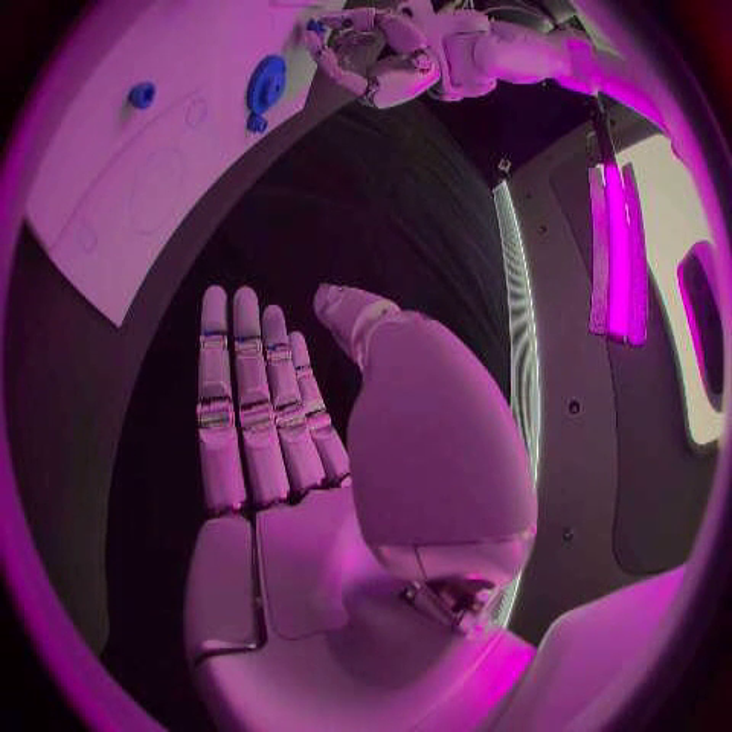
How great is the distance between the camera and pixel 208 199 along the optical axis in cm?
17.8

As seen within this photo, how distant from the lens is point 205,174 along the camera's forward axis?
0.147 metres
